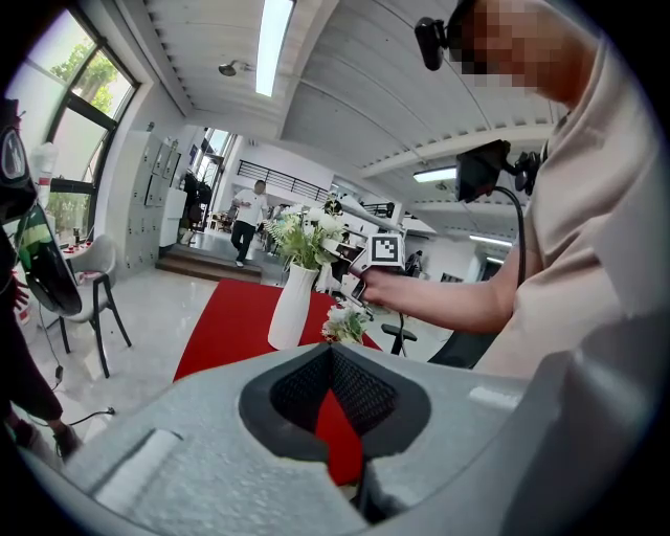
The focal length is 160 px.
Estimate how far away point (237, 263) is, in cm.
269.4
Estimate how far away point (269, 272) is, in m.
3.20
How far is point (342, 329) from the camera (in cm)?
50.0
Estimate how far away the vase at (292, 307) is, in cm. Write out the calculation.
Actual span ≈ 8.0 cm
Edges: (278, 303), (308, 312)
Apparent span = √((308 − 278)² + (312 − 303)²) = 31 px
Distance = focal length × actual span ÷ apparent span = 160 × 8.0 ÷ 31 = 41.3 cm
